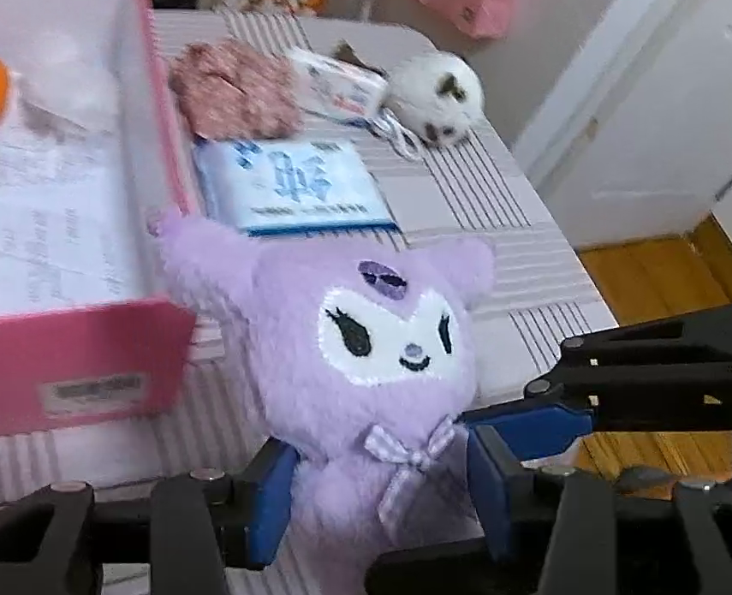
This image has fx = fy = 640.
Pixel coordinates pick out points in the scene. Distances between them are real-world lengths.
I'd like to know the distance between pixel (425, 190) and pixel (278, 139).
About 0.119 m, straight-line.
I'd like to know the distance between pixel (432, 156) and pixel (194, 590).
About 0.483 m, straight-line.
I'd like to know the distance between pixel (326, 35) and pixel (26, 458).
About 0.462 m, straight-line.
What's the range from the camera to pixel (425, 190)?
0.490 m from the camera.
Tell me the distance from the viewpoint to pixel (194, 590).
I'd say 0.069 m.
